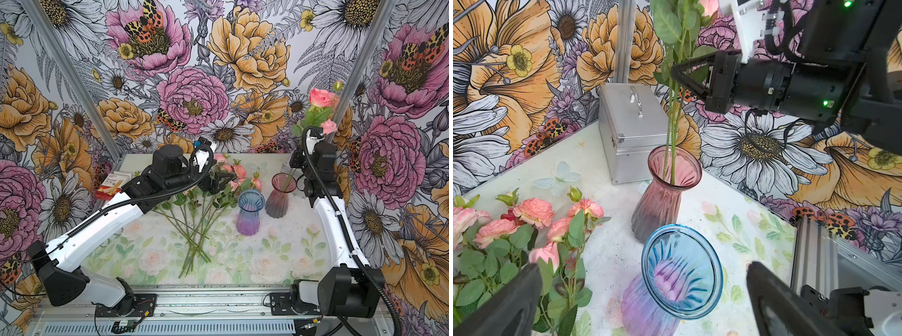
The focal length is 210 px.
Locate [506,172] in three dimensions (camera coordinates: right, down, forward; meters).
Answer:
(-0.461, 0.011, 0.505)

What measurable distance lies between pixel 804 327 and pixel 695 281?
238 millimetres

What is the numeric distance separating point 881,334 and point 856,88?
30.2 centimetres

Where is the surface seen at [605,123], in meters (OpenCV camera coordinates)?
(-0.216, -0.122, 0.588)

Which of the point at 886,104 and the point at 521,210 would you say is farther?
the point at 521,210

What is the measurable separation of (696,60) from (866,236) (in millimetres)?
680

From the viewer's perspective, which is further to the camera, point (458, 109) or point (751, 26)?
point (458, 109)

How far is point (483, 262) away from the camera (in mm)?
326

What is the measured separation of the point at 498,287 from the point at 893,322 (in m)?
0.57

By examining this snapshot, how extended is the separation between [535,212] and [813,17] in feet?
1.61

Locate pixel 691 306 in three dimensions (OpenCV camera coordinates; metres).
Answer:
(0.012, 0.145, 0.248)

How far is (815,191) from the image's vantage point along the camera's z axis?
0.66 m

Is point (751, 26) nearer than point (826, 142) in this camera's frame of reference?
Yes

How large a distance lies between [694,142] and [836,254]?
0.49 meters

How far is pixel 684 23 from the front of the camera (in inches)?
12.22

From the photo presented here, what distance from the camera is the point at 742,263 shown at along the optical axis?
540mm

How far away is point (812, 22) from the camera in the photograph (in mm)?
222

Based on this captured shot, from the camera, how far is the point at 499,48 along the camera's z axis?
1.195 ft

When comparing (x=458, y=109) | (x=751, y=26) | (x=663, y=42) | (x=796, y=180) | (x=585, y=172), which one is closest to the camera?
(x=751, y=26)

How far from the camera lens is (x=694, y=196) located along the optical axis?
2.069 feet

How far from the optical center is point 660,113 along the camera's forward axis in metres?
0.57

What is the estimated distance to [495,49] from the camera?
358mm

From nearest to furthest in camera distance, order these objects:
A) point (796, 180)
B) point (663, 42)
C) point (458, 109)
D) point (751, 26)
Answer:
point (751, 26) → point (663, 42) → point (458, 109) → point (796, 180)
